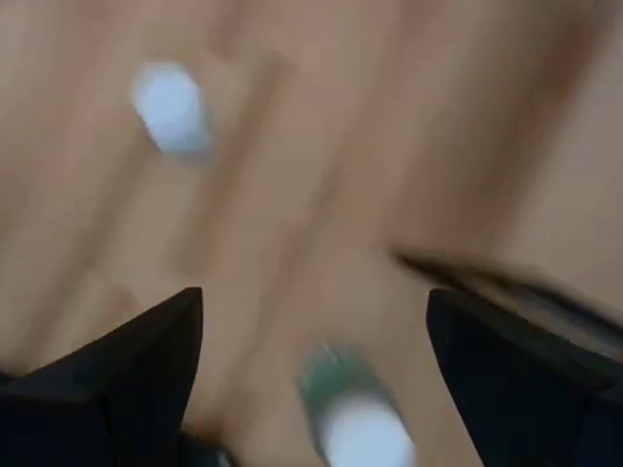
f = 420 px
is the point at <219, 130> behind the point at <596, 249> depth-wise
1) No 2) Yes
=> 1)
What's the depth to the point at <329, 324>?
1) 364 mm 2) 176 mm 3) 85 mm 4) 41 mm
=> 1)
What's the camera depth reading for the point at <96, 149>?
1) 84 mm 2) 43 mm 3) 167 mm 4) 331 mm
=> 4)
